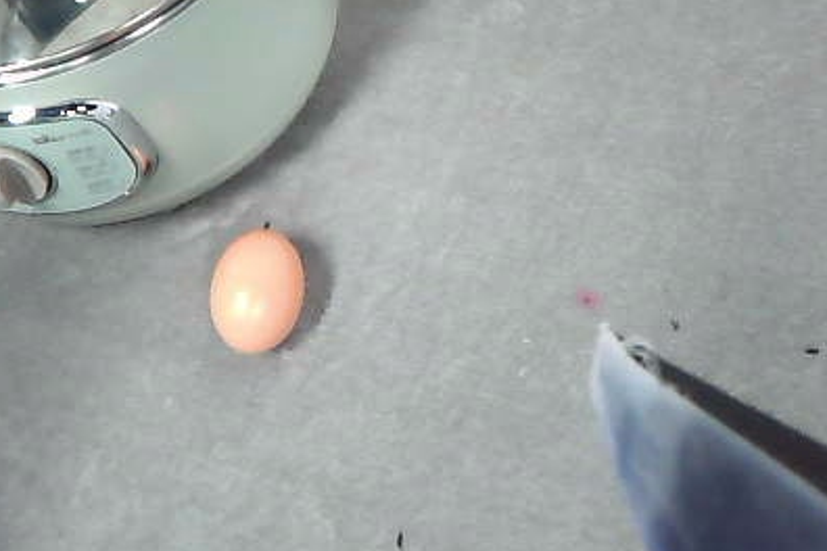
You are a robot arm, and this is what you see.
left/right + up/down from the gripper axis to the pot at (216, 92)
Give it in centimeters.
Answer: 3 cm to the left; 4 cm down
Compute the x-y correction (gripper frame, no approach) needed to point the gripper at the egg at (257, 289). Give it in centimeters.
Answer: 1 cm to the left; 12 cm down
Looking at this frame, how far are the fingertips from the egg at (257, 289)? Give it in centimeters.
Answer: 28 cm
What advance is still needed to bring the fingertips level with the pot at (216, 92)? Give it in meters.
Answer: 0.28 m
